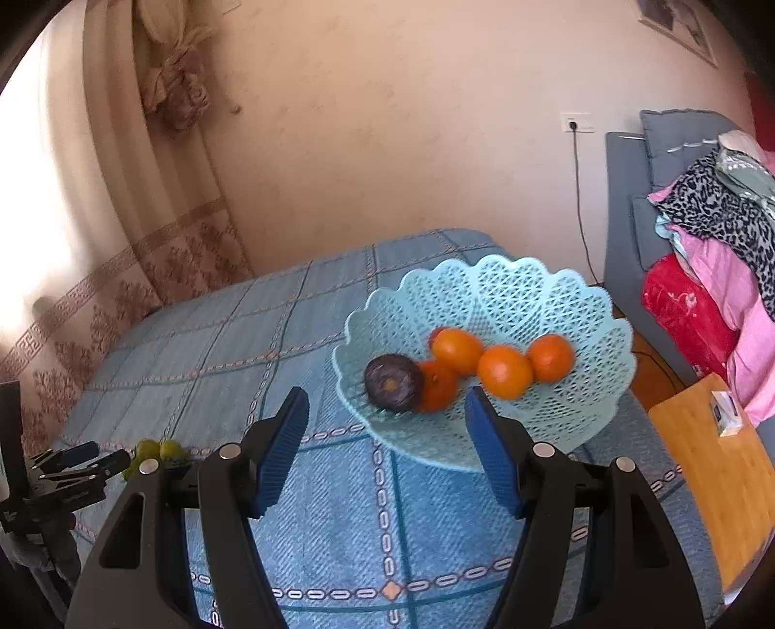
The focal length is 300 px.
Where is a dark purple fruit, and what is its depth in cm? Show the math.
Location: (391, 376)
Edges: (364, 383), (423, 383)
Span in pixels = 423 - 364 = 59 px
True span ≈ 3.8 cm
Distance from the camera = focal length × true span / span in pixels = 300 × 3.8 / 59 = 19.3 cm
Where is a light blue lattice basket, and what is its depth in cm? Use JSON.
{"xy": [507, 302], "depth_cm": 26.9}
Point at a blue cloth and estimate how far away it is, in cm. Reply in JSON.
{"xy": [369, 538], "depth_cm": 14.5}
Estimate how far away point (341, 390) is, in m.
0.176
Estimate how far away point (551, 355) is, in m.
0.188
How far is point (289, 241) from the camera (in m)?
1.173
